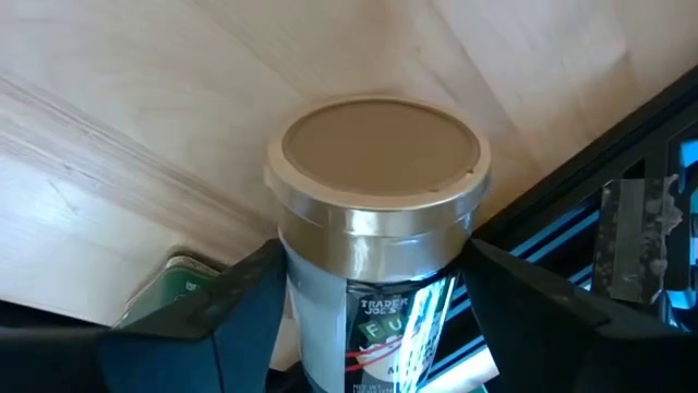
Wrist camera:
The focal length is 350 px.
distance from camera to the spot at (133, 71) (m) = 0.094
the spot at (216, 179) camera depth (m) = 0.119
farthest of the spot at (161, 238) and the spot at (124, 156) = spot at (161, 238)
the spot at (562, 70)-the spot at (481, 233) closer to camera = spot at (562, 70)
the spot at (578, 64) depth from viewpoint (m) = 0.120
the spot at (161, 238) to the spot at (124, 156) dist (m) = 0.035
